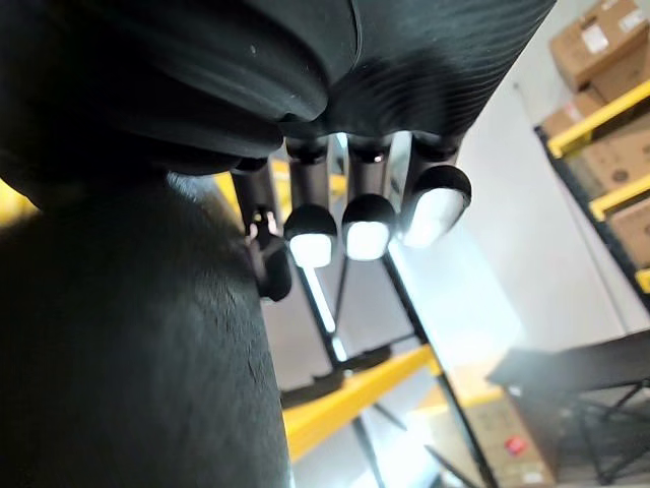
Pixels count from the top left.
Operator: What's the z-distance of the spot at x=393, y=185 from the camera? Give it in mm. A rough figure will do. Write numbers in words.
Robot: one hundred thirty-three millimetres
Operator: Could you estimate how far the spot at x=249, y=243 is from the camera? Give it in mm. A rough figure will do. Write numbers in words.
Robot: one hundred eighteen millimetres
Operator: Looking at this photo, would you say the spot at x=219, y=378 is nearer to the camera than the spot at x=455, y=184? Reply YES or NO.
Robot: YES
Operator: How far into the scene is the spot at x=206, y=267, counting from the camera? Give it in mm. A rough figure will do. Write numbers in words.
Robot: seventy-seven millimetres
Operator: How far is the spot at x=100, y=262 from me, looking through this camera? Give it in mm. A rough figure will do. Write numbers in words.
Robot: forty-nine millimetres
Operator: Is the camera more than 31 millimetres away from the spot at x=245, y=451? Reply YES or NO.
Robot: YES
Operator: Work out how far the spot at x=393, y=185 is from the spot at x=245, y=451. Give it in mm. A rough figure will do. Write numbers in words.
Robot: one hundred ten millimetres
